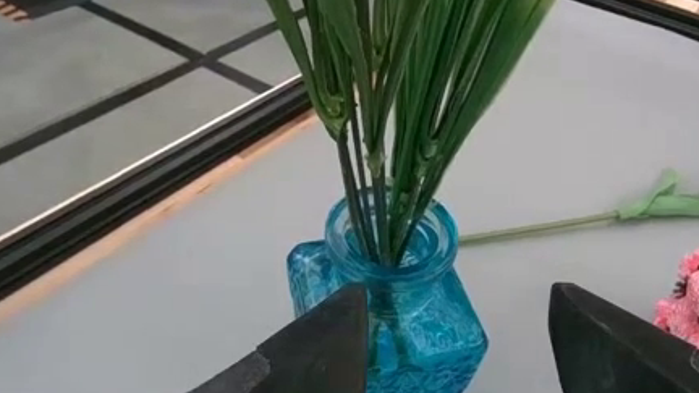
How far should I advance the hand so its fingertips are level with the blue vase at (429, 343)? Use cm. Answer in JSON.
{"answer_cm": 6.7}
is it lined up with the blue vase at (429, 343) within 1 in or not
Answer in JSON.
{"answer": false}
